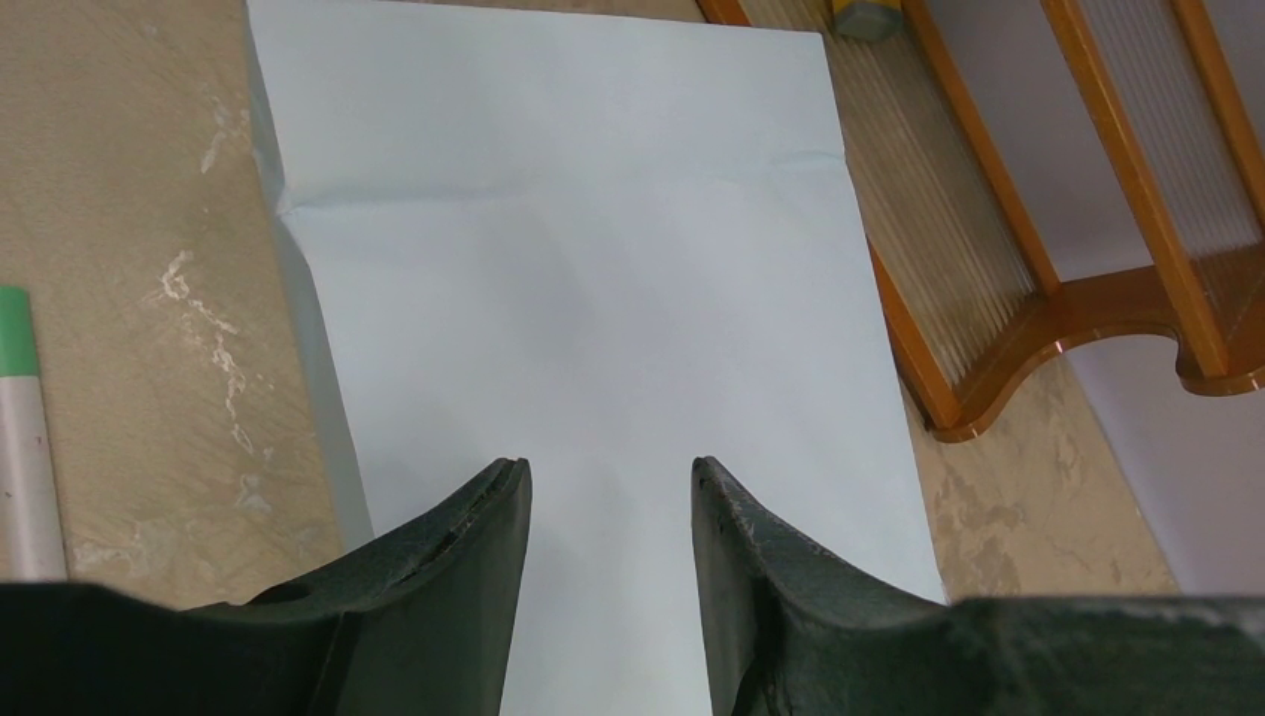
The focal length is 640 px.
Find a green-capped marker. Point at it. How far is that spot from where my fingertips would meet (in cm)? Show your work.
Where the fingertips would meet: at (609, 469), depth ≈ 14.8 cm
Green-capped marker: at (20, 364), depth ≈ 20.9 cm
Ahead = object depth − fingertip depth = 20.9 − 14.8 = 6.1 cm
Right of the fingertips ≈ -19.7 cm
Down from the fingertips ≈ -2.4 cm
Total distance = √(ahead² + right² + down²) = √(6.1² + (-19.7)² + (-2.4)²) = 20.8 cm
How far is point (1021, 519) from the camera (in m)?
0.495
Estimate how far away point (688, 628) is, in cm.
21.2
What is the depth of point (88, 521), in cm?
22.1
